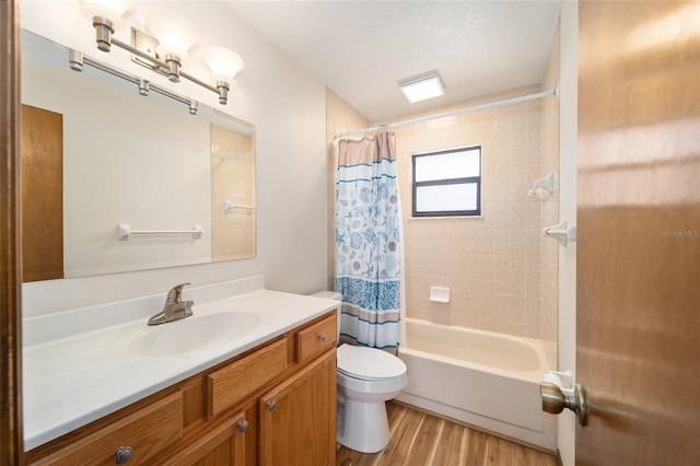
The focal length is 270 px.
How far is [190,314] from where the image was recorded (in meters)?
1.16

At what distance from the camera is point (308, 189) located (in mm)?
2059

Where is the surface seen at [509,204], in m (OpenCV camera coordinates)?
(1.33, -0.24, 2.28)

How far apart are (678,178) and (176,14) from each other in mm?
1748

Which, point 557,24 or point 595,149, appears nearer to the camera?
point 595,149

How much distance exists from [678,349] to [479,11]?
1844 millimetres

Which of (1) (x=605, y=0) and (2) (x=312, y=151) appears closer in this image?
(1) (x=605, y=0)

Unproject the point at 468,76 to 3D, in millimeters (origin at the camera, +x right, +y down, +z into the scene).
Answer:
(913, -1208, 2096)

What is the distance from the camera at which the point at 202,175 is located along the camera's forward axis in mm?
1379

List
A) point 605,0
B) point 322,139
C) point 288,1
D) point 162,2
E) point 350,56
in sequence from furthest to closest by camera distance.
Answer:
point 322,139
point 350,56
point 288,1
point 162,2
point 605,0

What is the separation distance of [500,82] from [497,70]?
0.20 m

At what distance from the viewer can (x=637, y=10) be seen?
34 centimetres

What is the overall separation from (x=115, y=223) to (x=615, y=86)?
1.47 m

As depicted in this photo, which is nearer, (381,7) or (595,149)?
(595,149)

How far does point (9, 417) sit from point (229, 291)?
1.16m

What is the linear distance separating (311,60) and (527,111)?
1752mm

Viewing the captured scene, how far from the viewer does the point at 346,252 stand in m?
2.18

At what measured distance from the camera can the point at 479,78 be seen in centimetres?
213

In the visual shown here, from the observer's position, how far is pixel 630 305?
0.35 meters

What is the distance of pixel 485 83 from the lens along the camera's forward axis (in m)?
2.20

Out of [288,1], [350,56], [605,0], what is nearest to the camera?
[605,0]

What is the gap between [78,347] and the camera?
33.4 inches

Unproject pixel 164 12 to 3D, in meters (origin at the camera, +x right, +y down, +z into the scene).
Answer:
(-0.81, -0.96, 1.19)
